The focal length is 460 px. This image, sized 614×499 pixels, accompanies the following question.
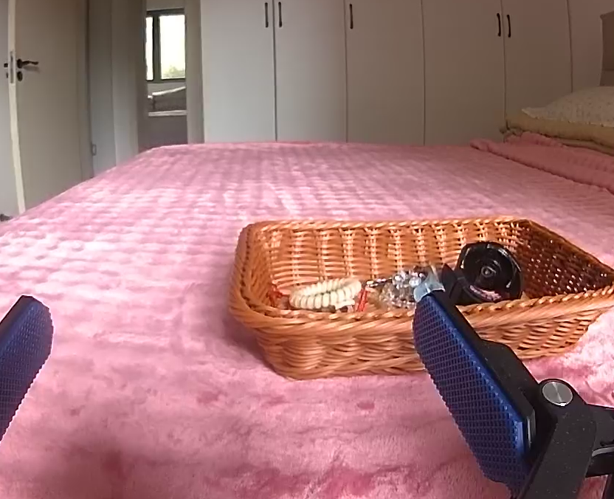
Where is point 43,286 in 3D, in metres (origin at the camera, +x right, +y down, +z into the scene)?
(-0.251, 0.044, 0.386)

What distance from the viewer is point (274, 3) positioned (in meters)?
1.985

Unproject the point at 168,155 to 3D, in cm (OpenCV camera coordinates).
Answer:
(-39.0, -26.3, 122.2)

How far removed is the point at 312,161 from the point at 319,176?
0.184 m

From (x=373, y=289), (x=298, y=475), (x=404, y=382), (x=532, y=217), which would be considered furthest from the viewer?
(x=532, y=217)

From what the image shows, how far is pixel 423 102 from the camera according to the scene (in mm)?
2216

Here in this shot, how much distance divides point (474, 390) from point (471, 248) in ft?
0.957

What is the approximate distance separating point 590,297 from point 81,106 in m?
3.202

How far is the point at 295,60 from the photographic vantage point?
2.087 metres

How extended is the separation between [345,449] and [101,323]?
0.720 feet

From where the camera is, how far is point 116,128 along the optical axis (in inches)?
146.76

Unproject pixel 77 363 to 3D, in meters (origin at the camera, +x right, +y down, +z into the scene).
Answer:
(-0.154, 0.085, 0.281)

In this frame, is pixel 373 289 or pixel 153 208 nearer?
pixel 373 289

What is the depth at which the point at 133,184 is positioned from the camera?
849 millimetres

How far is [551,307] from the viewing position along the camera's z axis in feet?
0.856

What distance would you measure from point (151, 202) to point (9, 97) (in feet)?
5.883

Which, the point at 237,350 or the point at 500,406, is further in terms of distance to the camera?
the point at 237,350

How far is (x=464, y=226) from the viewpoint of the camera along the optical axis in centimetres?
43.6

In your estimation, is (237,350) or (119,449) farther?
(237,350)

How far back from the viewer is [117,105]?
3672mm

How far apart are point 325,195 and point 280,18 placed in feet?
5.283

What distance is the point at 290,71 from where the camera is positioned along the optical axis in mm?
2103

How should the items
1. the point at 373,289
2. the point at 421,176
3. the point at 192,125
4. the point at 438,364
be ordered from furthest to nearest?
the point at 192,125 → the point at 421,176 → the point at 373,289 → the point at 438,364
